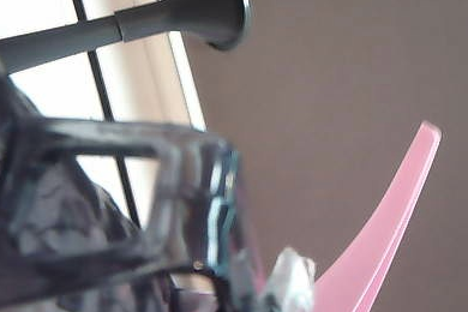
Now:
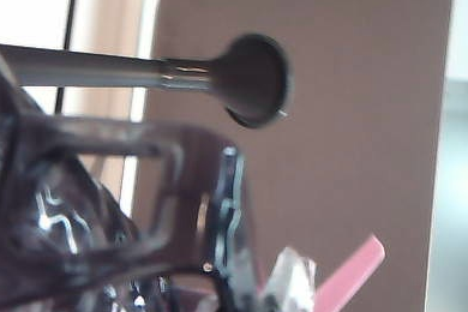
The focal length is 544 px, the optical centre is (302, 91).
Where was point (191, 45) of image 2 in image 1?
hidden
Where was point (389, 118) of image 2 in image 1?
[420, 11]
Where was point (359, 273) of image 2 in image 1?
[420, 164]
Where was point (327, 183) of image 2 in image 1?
[384, 100]
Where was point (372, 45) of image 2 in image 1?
out of view
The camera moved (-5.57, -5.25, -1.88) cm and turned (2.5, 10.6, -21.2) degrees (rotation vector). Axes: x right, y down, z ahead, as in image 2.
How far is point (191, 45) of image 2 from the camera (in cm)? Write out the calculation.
Match in image 1: hidden, so can't triangulate
Depth by eye ≈ 60.5 cm
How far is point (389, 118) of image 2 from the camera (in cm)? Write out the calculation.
Match in image 1: (420, 11)
Lens distortion: small
Corrected for the turn = (420, 11) rotated by (-2.5, -10.6, 21.2) degrees = (335, 65)
Parallax in x = 335 - 389 = -54 px
Pixels from centre = 335 - 302 = 33 px
Depth = (focal length · move right - pixels from centre · move ahead) / parallax = (544 · (-5.57) - 33 · (-1.88)) / (-54) = (-3030.08 - (-62.04)) / (-54) = -2968.04 / (-54) = 55.0 cm
